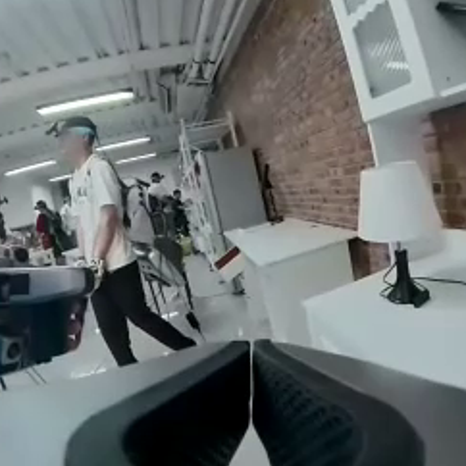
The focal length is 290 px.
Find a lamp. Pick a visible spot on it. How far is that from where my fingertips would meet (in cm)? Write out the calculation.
Where the fingertips would meet: at (232, 340), depth ≈ 10.7 cm
Lamp: at (395, 195), depth ≈ 62.6 cm
Forward = object depth − fingertip depth = 62.6 − 10.7 = 51.9 cm
Right of the fingertips ≈ 33.7 cm
Down from the fingertips ≈ -7.2 cm
Straight-line distance = √(forward² + right² + down²) = √(51.9² + 33.7² + (-7.2)²) = 62.3 cm
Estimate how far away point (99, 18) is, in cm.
222.5
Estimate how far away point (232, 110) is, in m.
3.506
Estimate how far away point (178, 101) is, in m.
4.098
